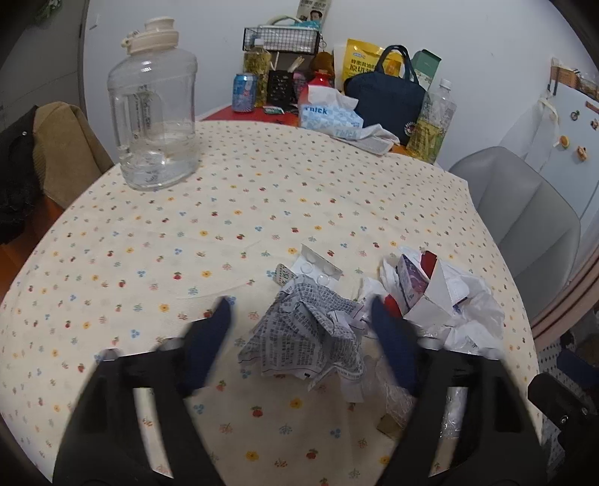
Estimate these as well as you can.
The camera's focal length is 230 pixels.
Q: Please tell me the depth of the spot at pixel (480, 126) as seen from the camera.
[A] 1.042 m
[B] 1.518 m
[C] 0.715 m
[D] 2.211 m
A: [C] 0.715 m
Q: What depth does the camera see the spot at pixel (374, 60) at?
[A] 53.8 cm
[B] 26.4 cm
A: [A] 53.8 cm
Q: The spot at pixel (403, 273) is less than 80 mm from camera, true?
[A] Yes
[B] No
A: [B] No
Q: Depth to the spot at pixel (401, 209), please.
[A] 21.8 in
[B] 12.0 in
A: [B] 12.0 in
